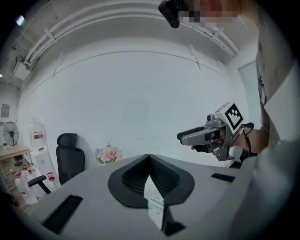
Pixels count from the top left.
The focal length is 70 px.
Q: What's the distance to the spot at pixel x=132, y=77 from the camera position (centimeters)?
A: It's roughly 67.4 centimeters from the lens.
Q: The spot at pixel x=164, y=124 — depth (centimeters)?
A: Roughly 69.9 centimeters from the viewpoint.
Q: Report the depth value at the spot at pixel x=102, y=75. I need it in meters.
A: Estimated at 0.630 meters.
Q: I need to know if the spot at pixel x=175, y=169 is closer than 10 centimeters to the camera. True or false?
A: True
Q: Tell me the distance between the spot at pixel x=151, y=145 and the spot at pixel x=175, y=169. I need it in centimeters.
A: Looks like 64.2 centimeters.
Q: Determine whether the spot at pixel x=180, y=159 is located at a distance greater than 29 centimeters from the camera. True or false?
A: True
